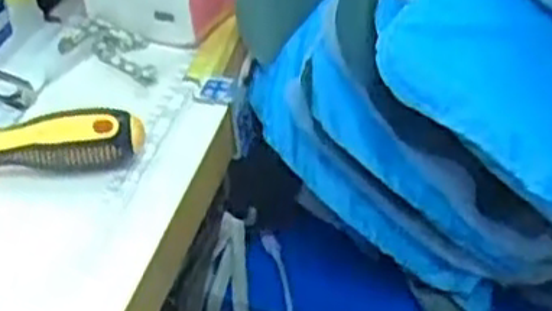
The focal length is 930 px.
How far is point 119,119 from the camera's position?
527 millimetres

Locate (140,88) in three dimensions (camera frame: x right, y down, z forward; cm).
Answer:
(-9.0, -4.4, 61.9)

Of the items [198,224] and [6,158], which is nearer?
[6,158]

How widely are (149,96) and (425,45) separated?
0.183 metres

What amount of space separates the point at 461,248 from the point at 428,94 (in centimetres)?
13.8

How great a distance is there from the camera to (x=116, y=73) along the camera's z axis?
64.1 centimetres

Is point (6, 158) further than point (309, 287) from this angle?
No

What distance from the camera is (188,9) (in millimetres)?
640

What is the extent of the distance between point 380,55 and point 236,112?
0.122 meters

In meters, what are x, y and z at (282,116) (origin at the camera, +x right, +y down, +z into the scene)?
(0.004, -0.025, 0.593)

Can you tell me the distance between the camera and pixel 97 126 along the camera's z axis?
0.524m

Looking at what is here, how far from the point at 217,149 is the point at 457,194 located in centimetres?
15.9

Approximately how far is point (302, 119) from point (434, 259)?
13.4 cm

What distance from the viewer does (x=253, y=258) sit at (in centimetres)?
69.1

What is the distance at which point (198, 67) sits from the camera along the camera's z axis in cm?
64.7

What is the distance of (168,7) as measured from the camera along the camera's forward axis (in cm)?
65.0

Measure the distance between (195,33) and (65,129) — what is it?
0.160 meters

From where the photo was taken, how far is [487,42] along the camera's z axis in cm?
57.3

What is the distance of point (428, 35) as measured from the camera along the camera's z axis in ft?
1.838

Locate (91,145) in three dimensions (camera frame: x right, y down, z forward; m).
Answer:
(-0.104, -0.006, 0.523)
